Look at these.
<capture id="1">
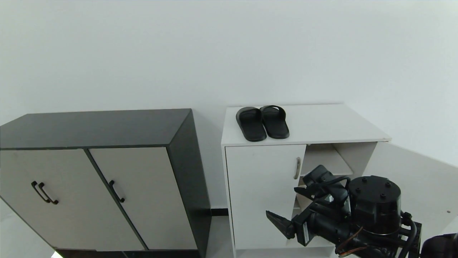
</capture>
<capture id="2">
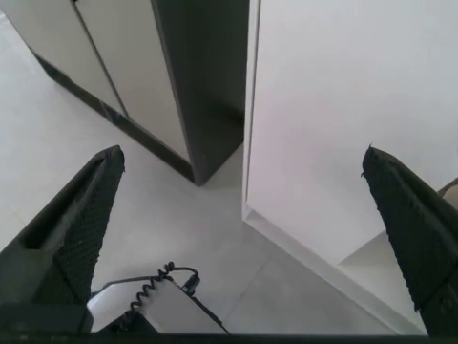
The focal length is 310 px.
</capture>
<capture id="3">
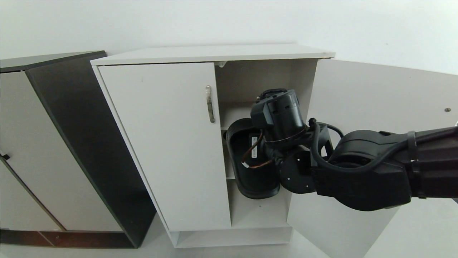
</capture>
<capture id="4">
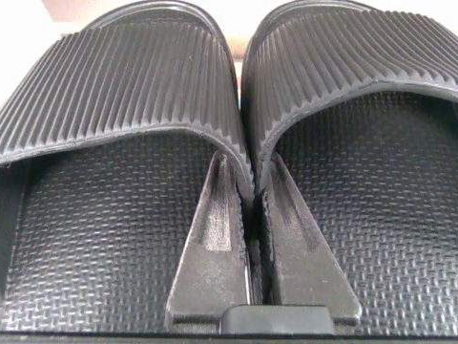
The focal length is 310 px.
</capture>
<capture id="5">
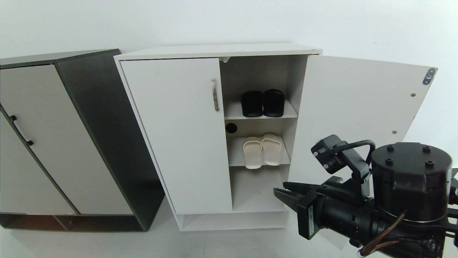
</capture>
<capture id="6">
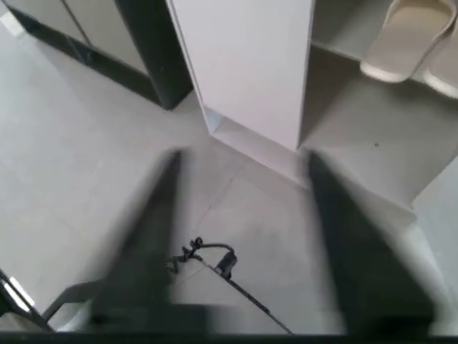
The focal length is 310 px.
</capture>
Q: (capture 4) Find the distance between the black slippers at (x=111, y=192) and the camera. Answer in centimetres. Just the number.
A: 15.3
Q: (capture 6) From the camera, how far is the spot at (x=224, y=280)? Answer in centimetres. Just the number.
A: 75.2
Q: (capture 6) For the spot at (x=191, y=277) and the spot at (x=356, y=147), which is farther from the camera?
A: spot at (x=191, y=277)
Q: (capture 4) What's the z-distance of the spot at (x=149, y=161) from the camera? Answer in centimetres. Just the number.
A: 15.6
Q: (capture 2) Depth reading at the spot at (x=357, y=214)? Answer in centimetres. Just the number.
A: 45.8
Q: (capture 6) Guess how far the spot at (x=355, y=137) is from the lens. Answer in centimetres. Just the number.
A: 68.4
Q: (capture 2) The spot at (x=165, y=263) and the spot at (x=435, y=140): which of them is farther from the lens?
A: spot at (x=165, y=263)
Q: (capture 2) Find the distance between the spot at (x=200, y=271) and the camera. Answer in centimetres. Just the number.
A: 89.0
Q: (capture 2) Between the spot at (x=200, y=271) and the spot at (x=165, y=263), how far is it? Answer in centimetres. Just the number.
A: 10.8
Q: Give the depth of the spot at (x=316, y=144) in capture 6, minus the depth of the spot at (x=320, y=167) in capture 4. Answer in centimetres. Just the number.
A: 56.3
